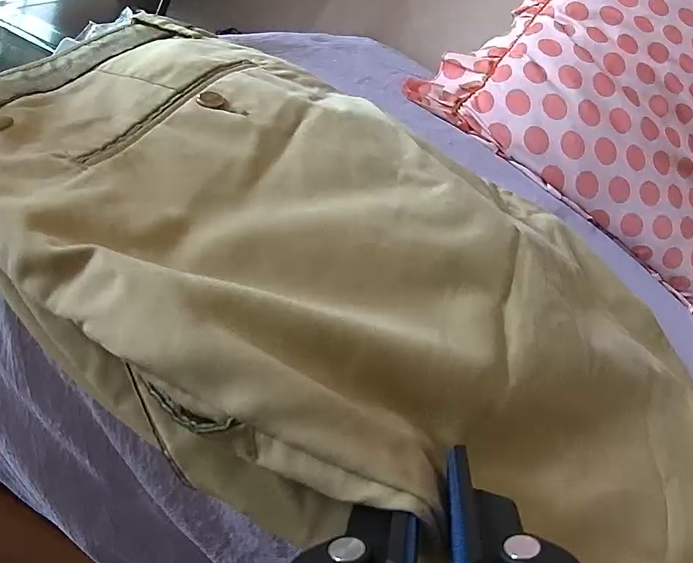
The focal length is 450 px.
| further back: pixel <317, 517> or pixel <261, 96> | pixel <261, 96> |
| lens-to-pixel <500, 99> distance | 43 centimetres |
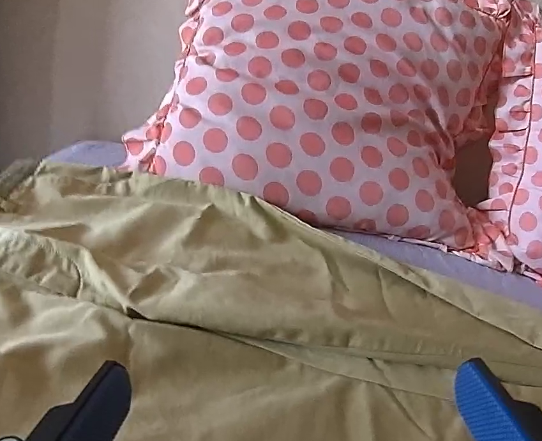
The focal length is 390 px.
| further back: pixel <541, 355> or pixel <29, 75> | pixel <29, 75> |
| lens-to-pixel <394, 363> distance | 26 centimetres |
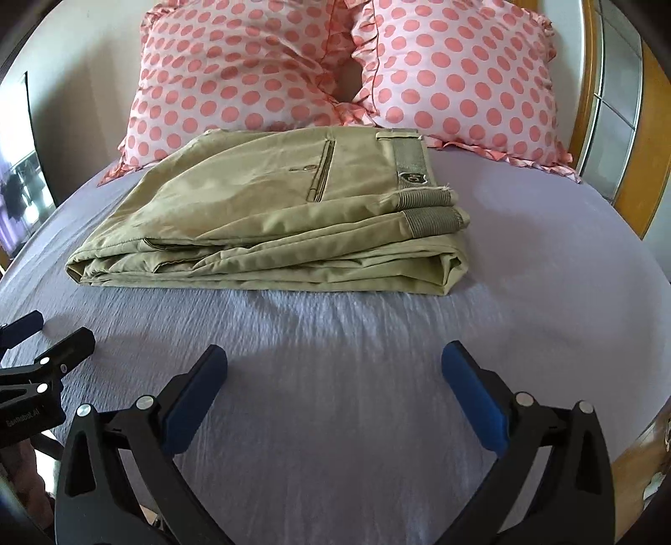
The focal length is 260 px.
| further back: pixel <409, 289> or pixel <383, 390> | pixel <409, 289> |
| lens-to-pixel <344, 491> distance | 7 centimetres |
